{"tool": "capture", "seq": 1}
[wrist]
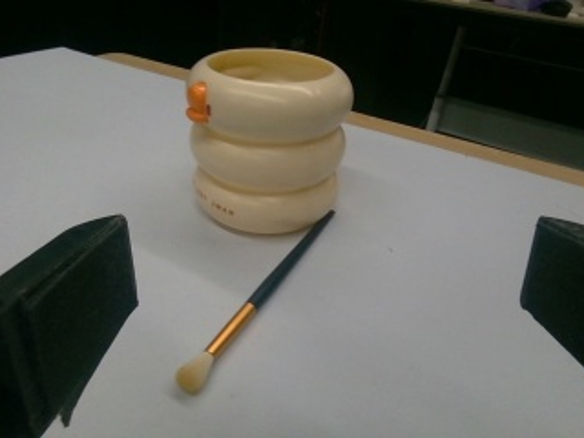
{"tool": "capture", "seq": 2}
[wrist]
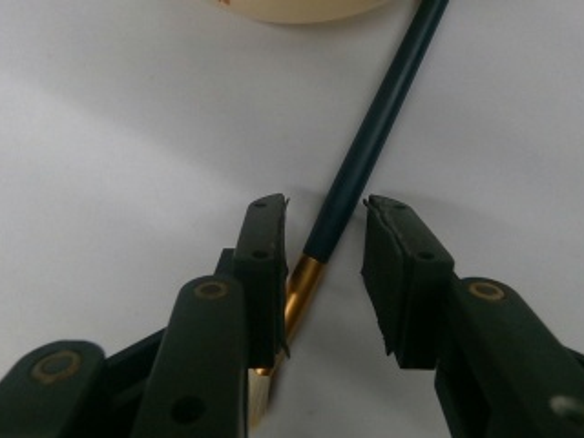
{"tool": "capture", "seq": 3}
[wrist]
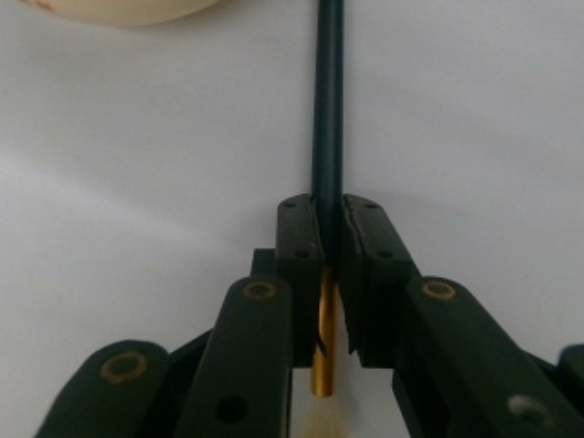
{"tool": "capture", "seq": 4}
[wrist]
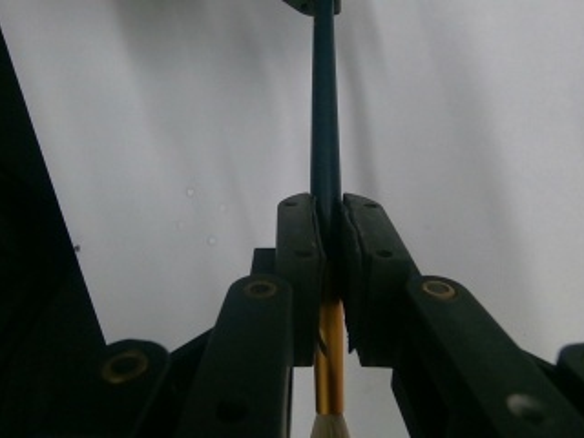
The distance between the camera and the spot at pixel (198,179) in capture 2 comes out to 0.11 m.
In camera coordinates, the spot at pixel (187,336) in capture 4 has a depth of 0.17 m.
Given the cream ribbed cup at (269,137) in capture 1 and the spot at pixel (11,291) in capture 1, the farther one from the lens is the cream ribbed cup at (269,137) in capture 1.
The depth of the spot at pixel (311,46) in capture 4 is 0.16 m.
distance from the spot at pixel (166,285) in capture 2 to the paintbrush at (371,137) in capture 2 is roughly 0.07 m
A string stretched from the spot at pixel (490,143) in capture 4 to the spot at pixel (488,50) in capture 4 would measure 0.04 m.
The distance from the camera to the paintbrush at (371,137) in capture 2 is 0.10 m.
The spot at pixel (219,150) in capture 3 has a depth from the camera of 0.11 m.
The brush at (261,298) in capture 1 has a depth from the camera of 0.21 m.
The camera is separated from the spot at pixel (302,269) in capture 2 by 0.11 m.
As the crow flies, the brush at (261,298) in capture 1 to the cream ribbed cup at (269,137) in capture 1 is 0.09 m.
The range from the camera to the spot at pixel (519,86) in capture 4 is 0.17 m.
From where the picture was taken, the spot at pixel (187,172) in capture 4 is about 0.17 m away.
